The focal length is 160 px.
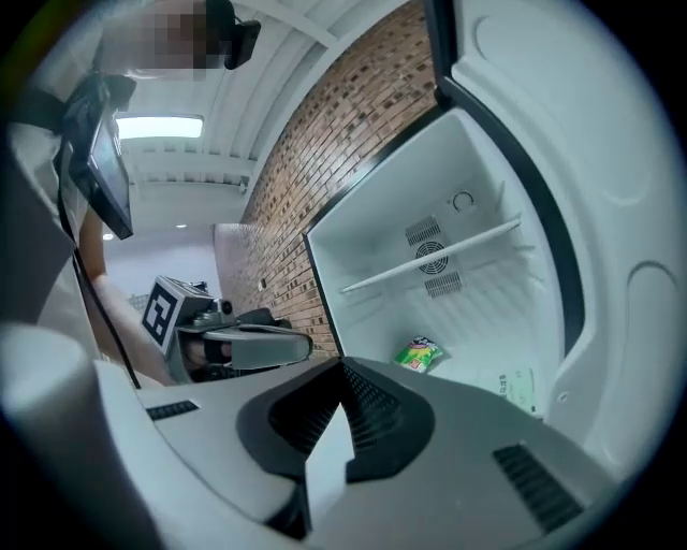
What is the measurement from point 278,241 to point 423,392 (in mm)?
1579

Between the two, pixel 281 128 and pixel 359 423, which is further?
pixel 281 128

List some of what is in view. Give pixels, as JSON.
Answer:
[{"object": "bag", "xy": [420, 355]}, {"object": "paper sheet", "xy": [517, 389]}]

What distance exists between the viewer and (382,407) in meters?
0.066

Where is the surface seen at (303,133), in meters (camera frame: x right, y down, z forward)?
(-0.358, -1.172, 1.081)

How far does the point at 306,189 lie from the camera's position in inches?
44.55

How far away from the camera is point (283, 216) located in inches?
53.11

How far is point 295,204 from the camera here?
123.1 centimetres

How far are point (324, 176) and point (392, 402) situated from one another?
1203 mm

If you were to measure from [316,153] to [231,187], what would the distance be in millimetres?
1403

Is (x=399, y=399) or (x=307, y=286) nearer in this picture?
(x=399, y=399)

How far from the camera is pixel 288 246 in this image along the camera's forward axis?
135.4 cm

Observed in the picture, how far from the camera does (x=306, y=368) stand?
89 millimetres

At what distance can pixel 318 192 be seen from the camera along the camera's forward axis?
3.481ft

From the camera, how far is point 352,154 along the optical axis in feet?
2.790

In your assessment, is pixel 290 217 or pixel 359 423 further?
pixel 290 217

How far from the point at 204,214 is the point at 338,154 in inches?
75.86

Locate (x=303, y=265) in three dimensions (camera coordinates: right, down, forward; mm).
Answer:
(-340, -81, 1262)
